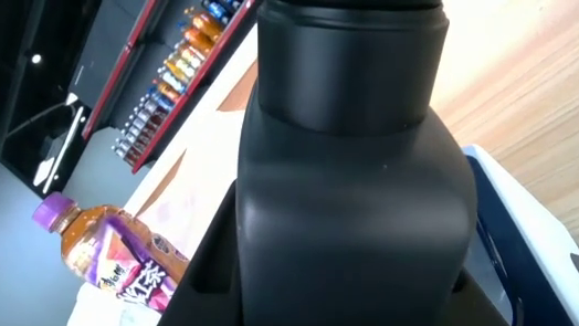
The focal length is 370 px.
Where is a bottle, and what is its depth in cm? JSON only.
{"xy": [119, 255], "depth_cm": 29.2}
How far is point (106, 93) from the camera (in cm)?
184.2
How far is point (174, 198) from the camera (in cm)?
36.7
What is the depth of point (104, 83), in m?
1.93
